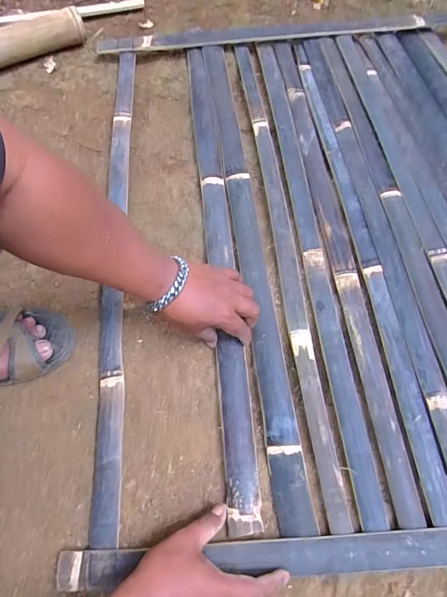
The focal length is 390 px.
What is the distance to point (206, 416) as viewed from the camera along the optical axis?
508 mm

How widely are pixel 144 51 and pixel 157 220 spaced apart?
38.3 cm

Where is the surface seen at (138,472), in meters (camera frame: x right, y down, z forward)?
(-0.106, 0.216, 0.489)

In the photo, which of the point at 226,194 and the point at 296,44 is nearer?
the point at 226,194

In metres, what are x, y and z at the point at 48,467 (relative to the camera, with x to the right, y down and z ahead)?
(-0.219, 0.212, 0.494)

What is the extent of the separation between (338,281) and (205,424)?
26.7cm

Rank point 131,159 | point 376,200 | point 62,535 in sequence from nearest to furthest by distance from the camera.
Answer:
1. point 62,535
2. point 376,200
3. point 131,159

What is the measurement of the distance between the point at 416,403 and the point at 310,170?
379 mm

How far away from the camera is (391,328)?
20.81 inches

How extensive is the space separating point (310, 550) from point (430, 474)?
0.17 metres

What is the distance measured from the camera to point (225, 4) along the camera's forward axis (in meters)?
0.83

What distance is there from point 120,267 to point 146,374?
8.21 inches

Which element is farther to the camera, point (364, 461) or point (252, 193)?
point (252, 193)

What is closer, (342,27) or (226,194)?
(226,194)

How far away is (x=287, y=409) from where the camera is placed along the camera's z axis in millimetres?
496

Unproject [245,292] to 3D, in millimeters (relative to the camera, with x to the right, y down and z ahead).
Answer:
(28, -7, 499)

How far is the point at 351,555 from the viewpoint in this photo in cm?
42.3

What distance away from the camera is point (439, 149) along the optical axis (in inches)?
25.55

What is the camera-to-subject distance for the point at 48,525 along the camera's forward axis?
0.47 meters

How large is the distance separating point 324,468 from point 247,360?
6.41 inches

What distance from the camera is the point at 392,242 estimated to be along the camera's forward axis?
57.7 cm

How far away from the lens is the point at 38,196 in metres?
0.29

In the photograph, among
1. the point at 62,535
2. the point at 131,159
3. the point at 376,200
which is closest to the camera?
the point at 62,535
